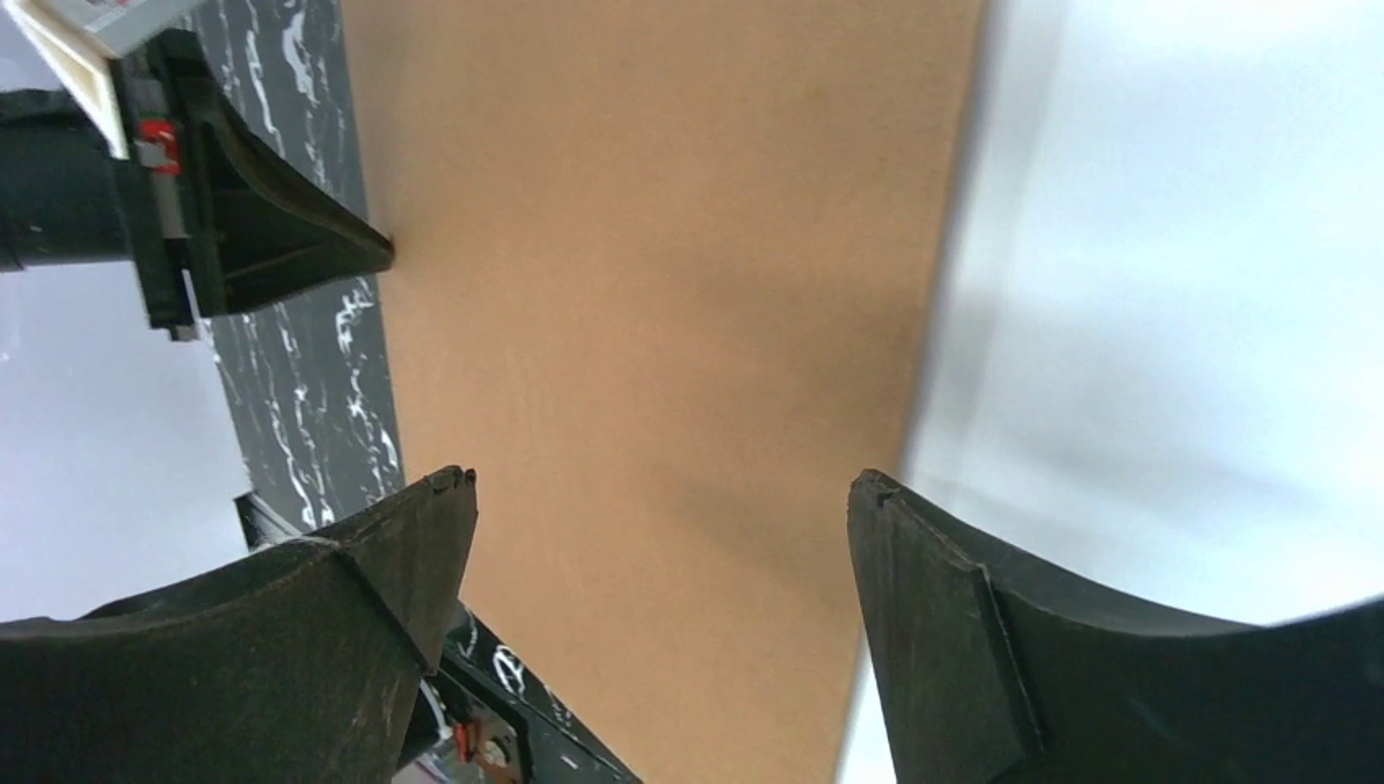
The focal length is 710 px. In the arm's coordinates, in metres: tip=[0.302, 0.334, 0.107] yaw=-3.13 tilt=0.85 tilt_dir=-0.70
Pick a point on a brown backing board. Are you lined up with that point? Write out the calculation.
Brown backing board: pixel (660, 167)
Where the gripper would land if lowered vertically: (823, 395)
Gap right in the picture ≈ -0.059 m
Gap up in the picture ≈ 0.059 m
Picture right, in the arm's axes = (cos(yaw), sin(yaw)) = (cos(-3.13), sin(-3.13)) = (-1.000, -0.012)
Picture up, in the arm's axes = (-sin(yaw), cos(yaw)) = (0.012, -1.000)
Move = gap right × picture right + gap up × picture up = -0.059 × (-1.000, -0.012) + 0.059 × (0.012, -1.000) = (0.060, -0.058) m
Target = tip + move = (0.302, 0.334) + (0.060, -0.058) = (0.362, 0.276) m
Distance to move = √(0.060² + (-0.058)²) = 0.083 m
Lined up (within 0.02 m)? 0.083 ≥ 0.02, so no
